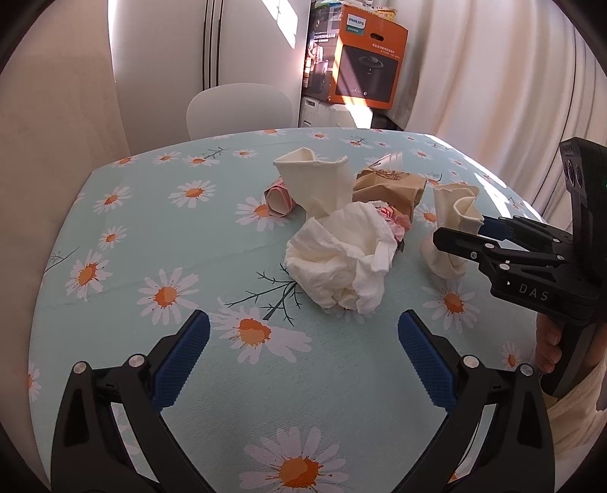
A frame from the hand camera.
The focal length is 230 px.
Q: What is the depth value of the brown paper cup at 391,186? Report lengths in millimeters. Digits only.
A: 226
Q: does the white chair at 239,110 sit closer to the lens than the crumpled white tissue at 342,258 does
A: No
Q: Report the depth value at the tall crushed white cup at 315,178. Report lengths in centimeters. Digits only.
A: 15.9
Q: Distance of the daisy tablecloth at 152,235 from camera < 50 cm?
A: Yes
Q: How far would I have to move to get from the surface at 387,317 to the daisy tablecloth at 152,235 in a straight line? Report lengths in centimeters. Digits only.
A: 23.0
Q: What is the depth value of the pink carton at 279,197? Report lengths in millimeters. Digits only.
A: 223
